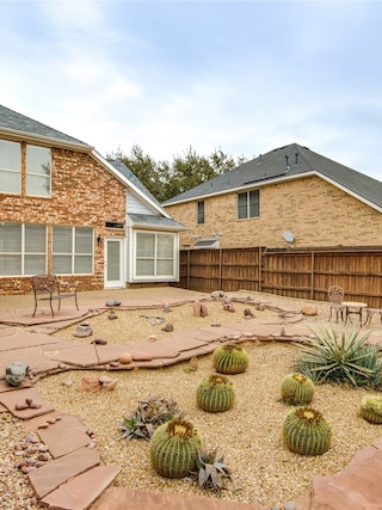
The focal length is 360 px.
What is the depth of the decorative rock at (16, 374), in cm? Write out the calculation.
Endpoints: (16, 362), (16, 387)
Real size ≈ 26.8 cm
Size in the image = 387 − 362 = 25 px
Depth = focal length × real size ÷ size in the image = 360 × 26.8 ÷ 25 = 385.9 cm
